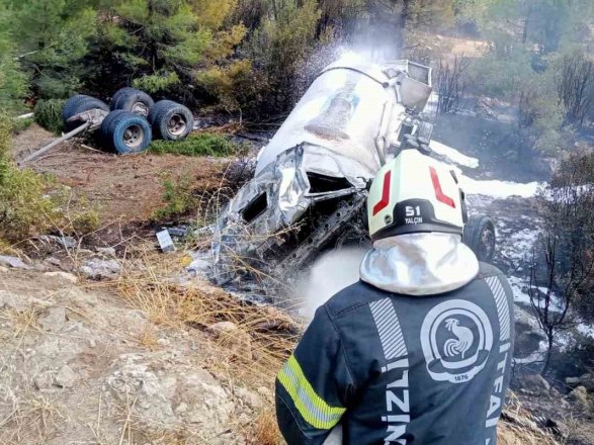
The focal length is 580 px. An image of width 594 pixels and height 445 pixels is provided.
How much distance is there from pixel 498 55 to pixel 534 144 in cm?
512

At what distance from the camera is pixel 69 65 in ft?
40.6

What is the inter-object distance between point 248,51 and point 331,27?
2025 mm

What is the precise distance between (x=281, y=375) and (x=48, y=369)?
2.12 m

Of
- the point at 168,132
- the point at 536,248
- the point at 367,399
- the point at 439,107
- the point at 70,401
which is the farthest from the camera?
the point at 439,107

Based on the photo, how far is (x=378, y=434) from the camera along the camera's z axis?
1610 mm

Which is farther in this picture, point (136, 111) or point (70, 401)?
point (136, 111)

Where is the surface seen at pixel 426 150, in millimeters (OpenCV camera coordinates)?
(1830, -1023, 8129)

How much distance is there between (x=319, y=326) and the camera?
5.22 feet

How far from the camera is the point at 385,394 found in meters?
1.57

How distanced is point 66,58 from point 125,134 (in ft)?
9.62

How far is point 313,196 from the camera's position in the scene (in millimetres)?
5944

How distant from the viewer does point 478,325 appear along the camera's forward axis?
164 centimetres

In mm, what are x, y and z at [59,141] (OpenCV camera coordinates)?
(-3819, -1317, 9860)

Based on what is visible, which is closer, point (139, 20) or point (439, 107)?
point (139, 20)

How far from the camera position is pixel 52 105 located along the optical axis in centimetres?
1142

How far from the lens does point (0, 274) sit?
463 cm

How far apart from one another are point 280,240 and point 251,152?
5362mm

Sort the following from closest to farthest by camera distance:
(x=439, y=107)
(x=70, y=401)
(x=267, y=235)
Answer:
(x=70, y=401), (x=267, y=235), (x=439, y=107)

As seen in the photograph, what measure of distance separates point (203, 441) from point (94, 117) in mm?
8887

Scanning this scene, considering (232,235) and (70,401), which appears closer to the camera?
(70,401)

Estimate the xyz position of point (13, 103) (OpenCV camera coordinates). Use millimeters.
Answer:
(-4771, -2015, 10405)

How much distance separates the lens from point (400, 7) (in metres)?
16.2
